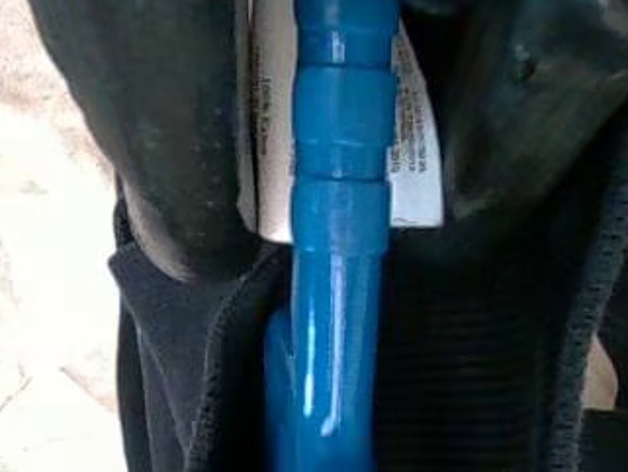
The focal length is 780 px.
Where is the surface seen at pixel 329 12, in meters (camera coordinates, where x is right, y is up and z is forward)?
(0.001, 0.019, 0.070)

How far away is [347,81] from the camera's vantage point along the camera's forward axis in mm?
71

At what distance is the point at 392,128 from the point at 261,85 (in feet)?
0.044

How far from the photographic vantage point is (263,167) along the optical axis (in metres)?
0.078

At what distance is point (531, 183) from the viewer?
7.5cm

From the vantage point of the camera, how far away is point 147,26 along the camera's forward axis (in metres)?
0.063

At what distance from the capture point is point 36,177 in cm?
80.0

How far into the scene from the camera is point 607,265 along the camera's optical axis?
0.073 metres

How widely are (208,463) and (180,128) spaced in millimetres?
37

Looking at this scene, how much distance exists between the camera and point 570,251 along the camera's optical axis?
76mm

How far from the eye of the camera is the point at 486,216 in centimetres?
7.9

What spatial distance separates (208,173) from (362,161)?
15 millimetres

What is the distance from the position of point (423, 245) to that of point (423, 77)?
18mm

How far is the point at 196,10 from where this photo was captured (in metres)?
0.062

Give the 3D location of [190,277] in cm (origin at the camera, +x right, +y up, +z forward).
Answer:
(-1.4, -0.5, 9.1)

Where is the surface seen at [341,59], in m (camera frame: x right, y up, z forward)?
(0.002, 0.015, 0.071)
